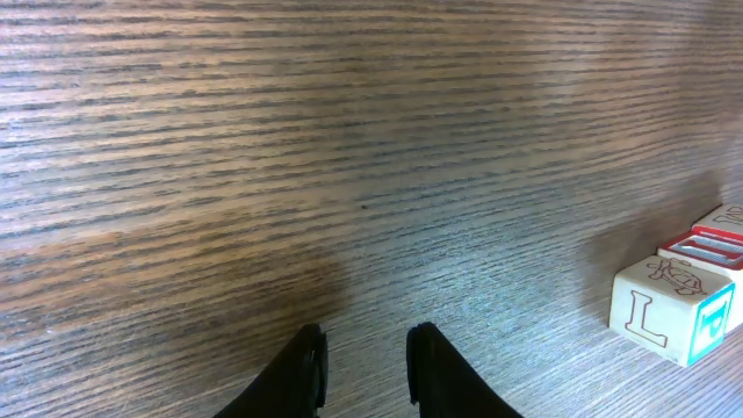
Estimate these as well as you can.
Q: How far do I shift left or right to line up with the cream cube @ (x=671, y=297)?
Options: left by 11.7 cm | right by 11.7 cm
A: right by 11.7 cm
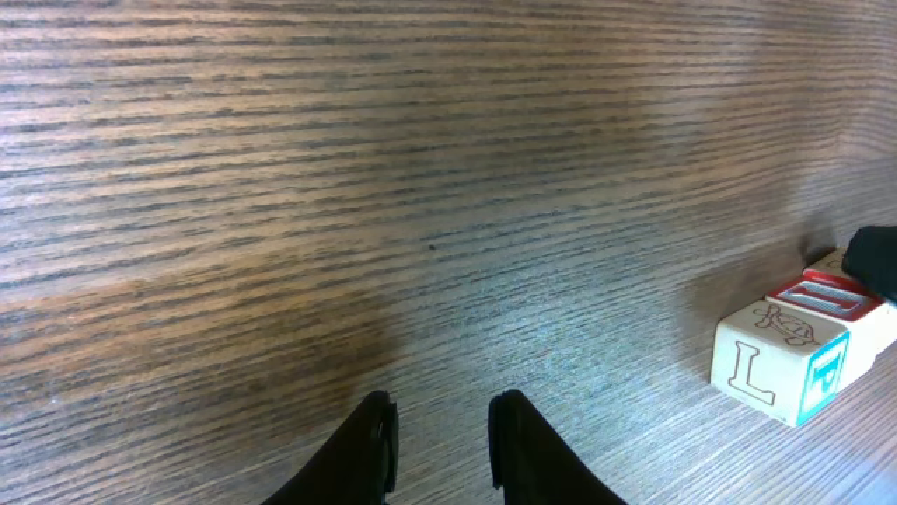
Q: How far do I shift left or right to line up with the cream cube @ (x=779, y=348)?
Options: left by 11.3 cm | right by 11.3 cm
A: right by 11.3 cm
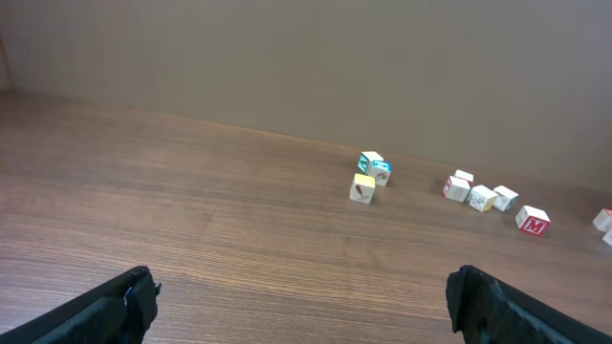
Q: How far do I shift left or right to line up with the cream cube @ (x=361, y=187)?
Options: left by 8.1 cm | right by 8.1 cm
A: right by 8.1 cm
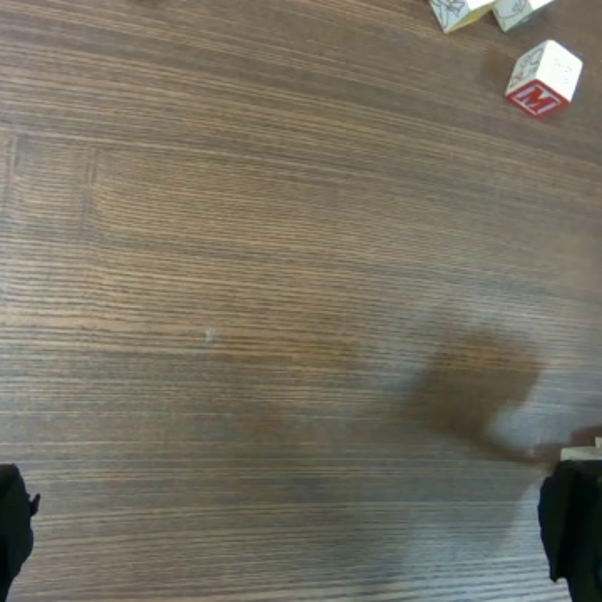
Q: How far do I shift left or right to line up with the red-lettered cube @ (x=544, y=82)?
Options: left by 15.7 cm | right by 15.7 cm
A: right by 15.7 cm
